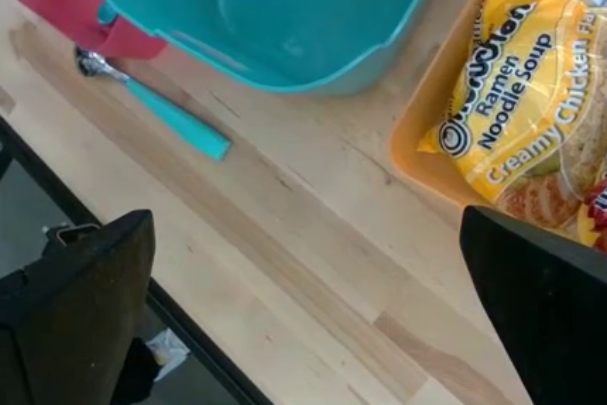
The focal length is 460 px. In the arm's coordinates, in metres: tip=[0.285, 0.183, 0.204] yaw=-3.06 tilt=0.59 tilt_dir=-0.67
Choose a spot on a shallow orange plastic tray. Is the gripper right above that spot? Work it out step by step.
Shallow orange plastic tray: at (431, 157)
Going straight down, the gripper lands at: (433, 192)
Error right in the image ≈ 0.002 m
Error up in the image ≈ 0.022 m
Image right, in the arm's axes = (cos(yaw), sin(yaw)) = (cos(-3.06), sin(-3.06)) = (-0.997, -0.082)
Image up, in the arm's axes = (-sin(yaw), cos(yaw)) = (0.082, -0.997)
Move = error right × image right + error up × image up = 0.002 × (-0.997, -0.082) + 0.022 × (0.082, -0.997) = (0.000, -0.022) m
Target = tip + move = (0.285, 0.183) + (0.000, -0.022) = (0.285, 0.161) m
Distance to move = √(0.000² + (-0.022)²) = 0.022 m
Lined up (within 0.02 m)? 0.022 ≥ 0.02, so no
